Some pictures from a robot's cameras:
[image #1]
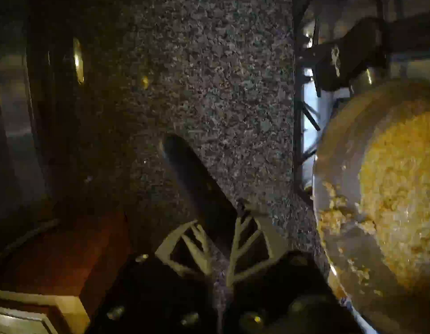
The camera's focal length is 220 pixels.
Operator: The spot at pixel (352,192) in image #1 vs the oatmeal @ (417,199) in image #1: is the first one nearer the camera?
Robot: nope
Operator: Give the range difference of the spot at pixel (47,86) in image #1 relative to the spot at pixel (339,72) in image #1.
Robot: 25.5 cm
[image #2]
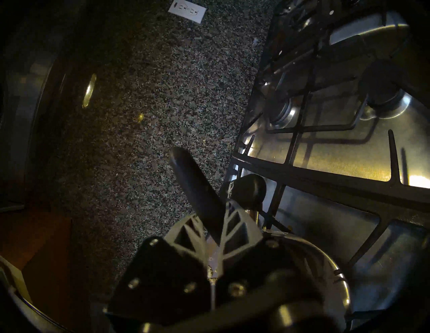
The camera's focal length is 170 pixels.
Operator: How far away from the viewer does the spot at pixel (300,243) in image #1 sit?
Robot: 58.1 cm
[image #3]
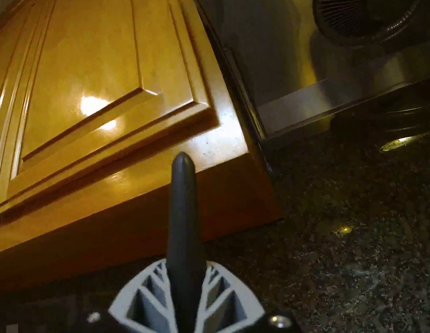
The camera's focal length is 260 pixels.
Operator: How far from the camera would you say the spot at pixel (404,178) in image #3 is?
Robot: 44.9 cm
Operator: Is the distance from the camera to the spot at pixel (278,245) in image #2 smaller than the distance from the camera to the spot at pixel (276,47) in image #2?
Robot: yep
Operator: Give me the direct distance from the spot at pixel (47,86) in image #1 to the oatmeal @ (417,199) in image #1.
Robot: 65.6 cm
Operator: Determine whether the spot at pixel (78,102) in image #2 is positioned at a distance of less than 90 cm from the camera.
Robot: yep
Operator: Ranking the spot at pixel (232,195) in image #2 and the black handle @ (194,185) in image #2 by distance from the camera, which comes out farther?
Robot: the spot at pixel (232,195) in image #2
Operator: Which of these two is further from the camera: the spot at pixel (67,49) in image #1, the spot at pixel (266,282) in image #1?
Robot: the spot at pixel (67,49) in image #1
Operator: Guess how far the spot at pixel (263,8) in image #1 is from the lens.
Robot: 45.7 cm
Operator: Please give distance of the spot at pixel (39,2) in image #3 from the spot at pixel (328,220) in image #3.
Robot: 106.4 cm
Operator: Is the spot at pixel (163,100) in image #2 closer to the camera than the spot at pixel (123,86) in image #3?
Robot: nope
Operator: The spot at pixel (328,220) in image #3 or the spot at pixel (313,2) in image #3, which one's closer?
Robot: the spot at pixel (313,2) in image #3
